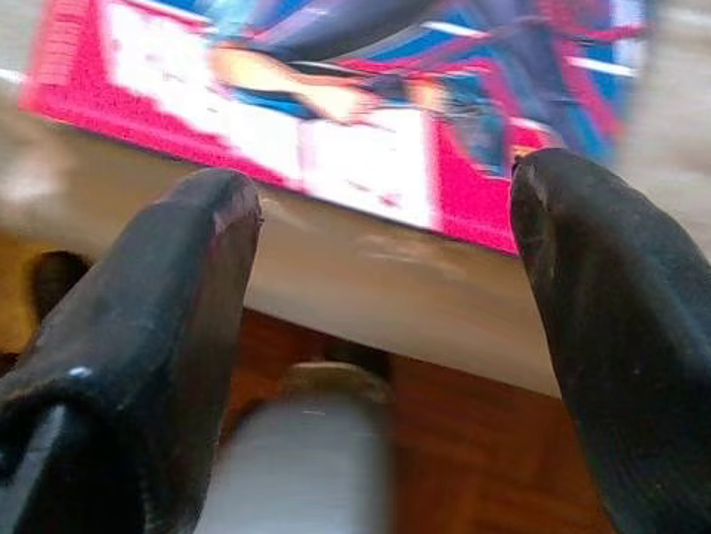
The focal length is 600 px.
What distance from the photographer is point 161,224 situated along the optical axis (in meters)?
0.071

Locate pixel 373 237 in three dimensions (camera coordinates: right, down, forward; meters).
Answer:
(0.006, -0.012, 0.226)

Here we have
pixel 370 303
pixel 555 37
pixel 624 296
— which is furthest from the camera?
pixel 370 303

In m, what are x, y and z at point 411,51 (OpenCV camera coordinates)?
(0.020, -0.078, 0.208)

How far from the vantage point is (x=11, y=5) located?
21.9 centimetres

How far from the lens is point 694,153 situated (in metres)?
0.208

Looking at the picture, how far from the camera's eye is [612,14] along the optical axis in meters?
0.202

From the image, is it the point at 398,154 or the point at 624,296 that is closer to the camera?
the point at 624,296

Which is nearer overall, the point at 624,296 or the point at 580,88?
the point at 624,296

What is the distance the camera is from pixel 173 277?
0.063 meters

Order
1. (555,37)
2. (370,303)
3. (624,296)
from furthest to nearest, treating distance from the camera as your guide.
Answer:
1. (370,303)
2. (555,37)
3. (624,296)

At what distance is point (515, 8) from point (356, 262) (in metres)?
0.112

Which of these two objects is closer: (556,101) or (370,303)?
(556,101)

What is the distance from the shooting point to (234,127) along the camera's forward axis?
0.217m

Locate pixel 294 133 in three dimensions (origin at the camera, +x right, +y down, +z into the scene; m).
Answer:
(-0.023, -0.049, 0.215)

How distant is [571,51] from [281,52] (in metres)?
0.105

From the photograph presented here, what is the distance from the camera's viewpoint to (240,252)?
0.290 feet

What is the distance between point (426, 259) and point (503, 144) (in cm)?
5.2

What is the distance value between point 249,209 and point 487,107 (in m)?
0.139

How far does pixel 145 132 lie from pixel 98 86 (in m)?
0.025

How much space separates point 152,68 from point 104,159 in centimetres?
4.3

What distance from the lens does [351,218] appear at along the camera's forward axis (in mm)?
224

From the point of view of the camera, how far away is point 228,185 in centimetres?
8.8
